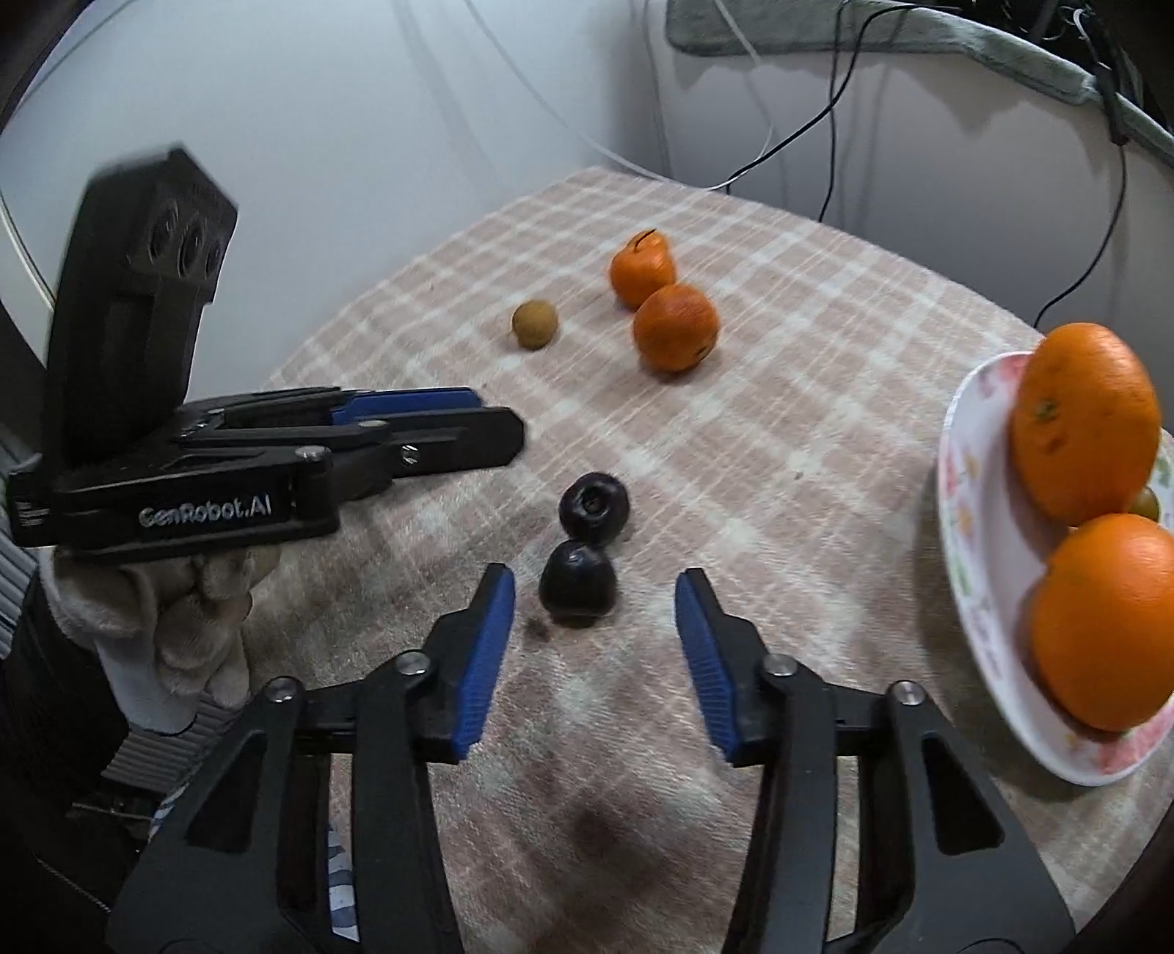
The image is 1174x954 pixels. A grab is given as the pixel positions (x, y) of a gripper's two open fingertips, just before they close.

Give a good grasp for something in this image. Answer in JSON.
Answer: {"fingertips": [[497, 343], [577, 313]]}

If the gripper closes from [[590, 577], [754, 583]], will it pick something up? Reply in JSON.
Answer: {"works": false, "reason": "finger_hits_object"}

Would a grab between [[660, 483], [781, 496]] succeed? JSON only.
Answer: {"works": false, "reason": "misses"}

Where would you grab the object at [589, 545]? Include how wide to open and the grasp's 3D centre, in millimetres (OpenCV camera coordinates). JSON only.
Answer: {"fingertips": [[532, 549], [657, 562]], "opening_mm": 44, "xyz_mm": [0, 31, 150]}

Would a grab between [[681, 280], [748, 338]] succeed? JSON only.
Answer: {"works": false, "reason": "slips"}

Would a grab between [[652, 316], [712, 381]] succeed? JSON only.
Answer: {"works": true}

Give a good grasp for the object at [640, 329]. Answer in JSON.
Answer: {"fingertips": [[592, 369], [744, 315]]}

